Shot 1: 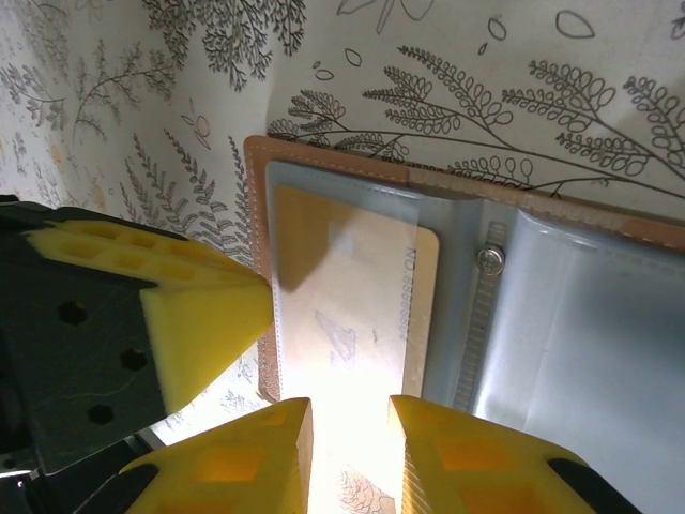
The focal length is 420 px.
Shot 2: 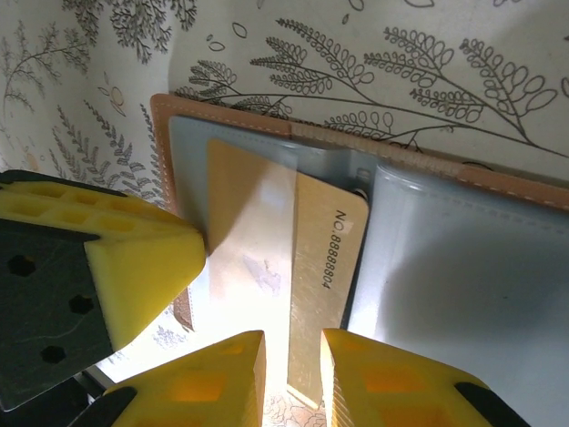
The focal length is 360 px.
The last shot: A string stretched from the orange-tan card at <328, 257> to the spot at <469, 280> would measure 3.6cm.
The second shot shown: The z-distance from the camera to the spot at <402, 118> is 7.9cm.
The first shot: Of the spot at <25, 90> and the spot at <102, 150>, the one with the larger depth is the spot at <25, 90>.
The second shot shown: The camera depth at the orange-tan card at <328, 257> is 9.8cm.
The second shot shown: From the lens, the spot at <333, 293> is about 10.2cm away.
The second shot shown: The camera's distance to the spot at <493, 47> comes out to 6.5cm.
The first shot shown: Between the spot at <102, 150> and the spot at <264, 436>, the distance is 19.9cm.
